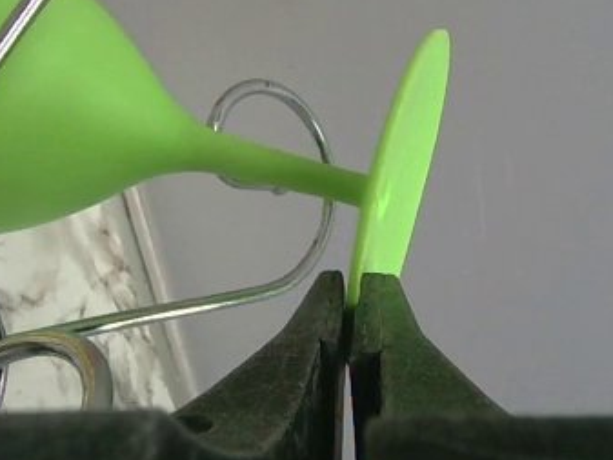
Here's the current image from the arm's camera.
> How far is it from the spot at pixel column 450, row 335 over to the spot at pixel column 417, row 95 (cm)?
approx. 42.4 centimetres
> What's the range from the camera to the spot at pixel column 450, row 335 (cm)?
approx. 55.3 centimetres
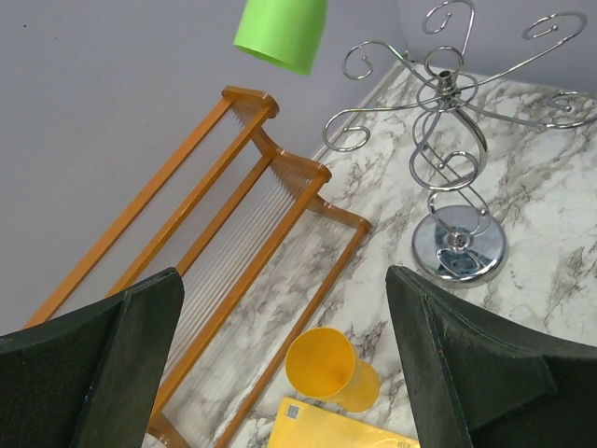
> How far is it from the spot at pixel column 131, row 284 over to the spot at pixel column 400, row 385 (cm)?
approx. 39.5 centimetres
> What's the range from the camera to the spot at pixel column 68, row 212 (cm)?
approx. 53.9 centimetres
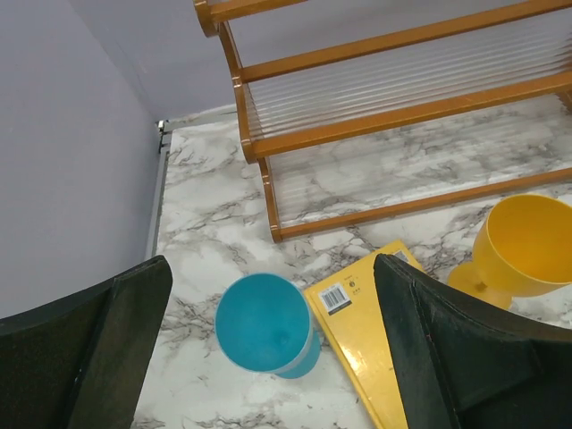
> How far is it from the spot at pixel column 164, row 29 over to the spot at pixel column 291, row 79 (cm)?
approx. 22.4 centimetres
> What's the range from the camera to the spot at pixel column 385, row 299 (cm)?
approx. 13.5 centimetres
